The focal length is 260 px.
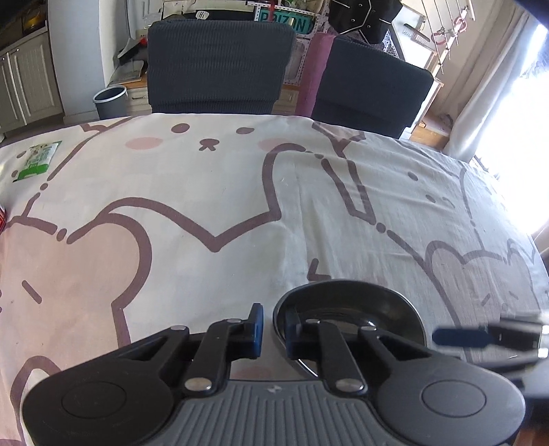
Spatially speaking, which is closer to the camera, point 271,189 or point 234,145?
point 271,189

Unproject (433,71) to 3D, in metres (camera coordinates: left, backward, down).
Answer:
(-1.325, -1.408, -1.483)

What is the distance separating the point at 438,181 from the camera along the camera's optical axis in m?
0.360

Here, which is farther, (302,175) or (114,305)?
(302,175)

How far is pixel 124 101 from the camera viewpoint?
1304 millimetres

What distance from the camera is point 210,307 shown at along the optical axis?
18.8 centimetres

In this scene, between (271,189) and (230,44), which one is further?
(230,44)

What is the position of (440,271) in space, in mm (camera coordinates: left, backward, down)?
(-196, -256, 24)

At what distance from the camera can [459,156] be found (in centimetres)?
199.3

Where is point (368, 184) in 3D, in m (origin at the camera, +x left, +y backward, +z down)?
(-0.121, -0.304, -0.084)

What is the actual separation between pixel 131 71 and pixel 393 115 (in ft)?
6.060

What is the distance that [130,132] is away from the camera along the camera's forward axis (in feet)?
0.911

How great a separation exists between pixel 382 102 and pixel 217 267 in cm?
85.0

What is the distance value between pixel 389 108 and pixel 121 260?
92.8 cm

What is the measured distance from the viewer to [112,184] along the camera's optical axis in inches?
9.05

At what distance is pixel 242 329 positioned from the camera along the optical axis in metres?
0.103

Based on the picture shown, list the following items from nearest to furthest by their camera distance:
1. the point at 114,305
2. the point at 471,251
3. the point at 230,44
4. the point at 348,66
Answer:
the point at 114,305 < the point at 471,251 < the point at 230,44 < the point at 348,66

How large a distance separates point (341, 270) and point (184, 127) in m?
0.267

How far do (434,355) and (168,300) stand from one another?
0.178 meters

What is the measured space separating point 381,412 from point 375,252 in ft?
0.724

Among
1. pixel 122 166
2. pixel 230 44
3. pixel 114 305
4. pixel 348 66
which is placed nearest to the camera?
pixel 114 305

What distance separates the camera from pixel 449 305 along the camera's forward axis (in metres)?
0.234

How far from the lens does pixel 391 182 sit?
0.320m
